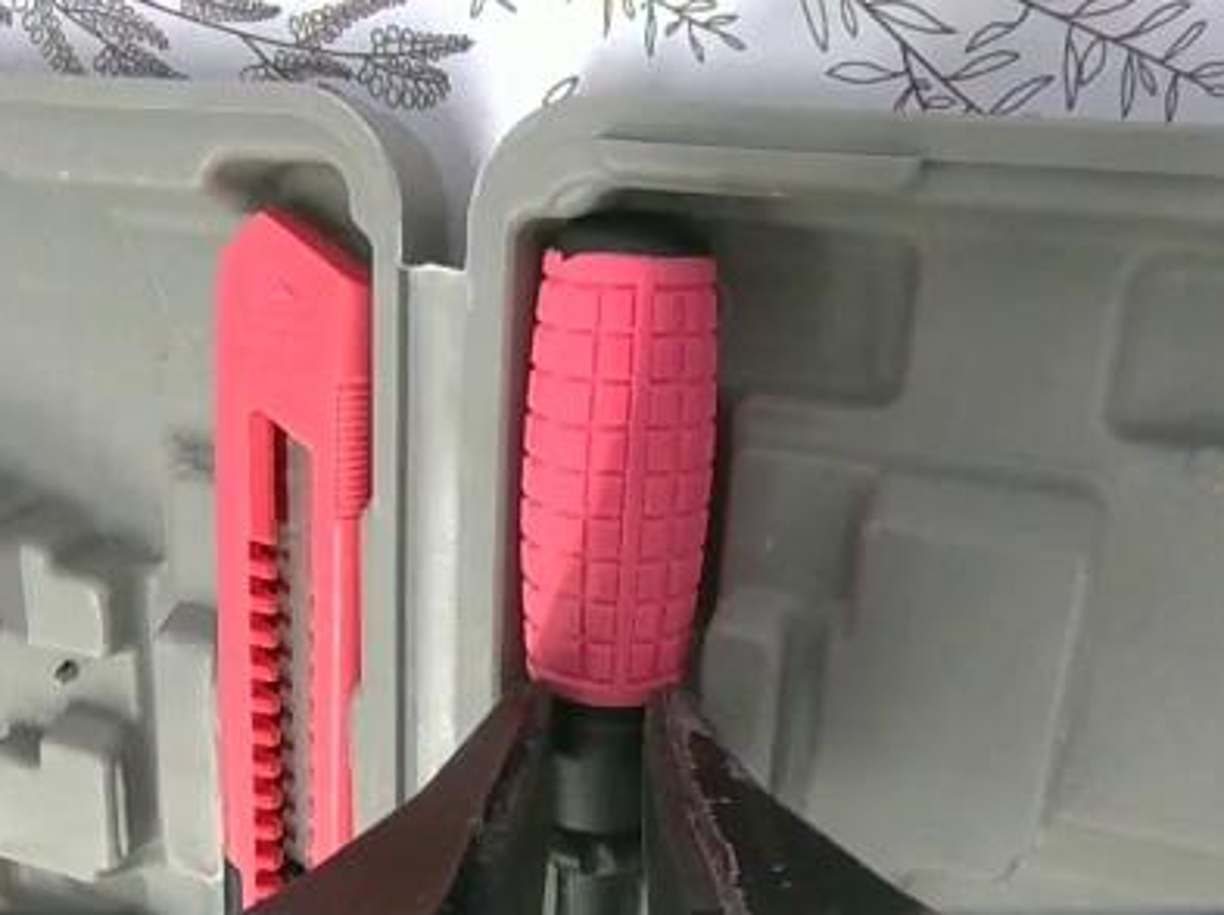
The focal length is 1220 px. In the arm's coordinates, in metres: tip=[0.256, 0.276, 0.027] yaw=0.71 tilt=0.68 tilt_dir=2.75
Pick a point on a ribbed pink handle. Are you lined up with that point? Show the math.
Ribbed pink handle: at (624, 350)
Spot straight below the gripper: (597, 710)
Error right in the picture ~ 0.005 m
Error up in the picture ~ 0.044 m
Picture right, in the arm's axes = (cos(yaw), sin(yaw)) = (cos(0.71), sin(0.71)) = (0.758, 0.652)
Picture up, in the arm's axes = (-sin(yaw), cos(yaw)) = (-0.652, 0.758)
Move = error right * picture right + error up * picture up = 0.005 * (0.758, 0.652) + 0.044 * (-0.652, 0.758) = (-0.025, 0.037) m
Goal = tip + move = (0.256, 0.276) + (-0.025, 0.037) = (0.231, 0.313) m
Distance to move = sqrt((-0.025)**2 + 0.037**2) = 0.045 m
Lined up (within 0.02 m)? 0.045 >= 0.02, so no
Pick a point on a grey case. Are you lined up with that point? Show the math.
Grey case: at (1147, 505)
Spot straight below the gripper: (597, 710)
Error right in the picture ~ 0.060 m
Error up in the picture ~ 0.029 m
Picture right, in the arm's axes = (cos(yaw), sin(yaw)) = (cos(0.71), sin(0.71)) = (0.758, 0.652)
Picture up, in the arm's axes = (-sin(yaw), cos(yaw)) = (-0.652, 0.758)
Move = error right * picture right + error up * picture up = 0.060 * (0.758, 0.652) + 0.029 * (-0.652, 0.758) = (0.027, 0.061) m
Goal = tip + move = (0.256, 0.276) + (0.027, 0.061) = (0.283, 0.337) m
Distance to move = sqrt(0.027**2 + 0.061**2) = 0.067 m
Lined up (within 0.02 m)? 0.067 >= 0.02, so no
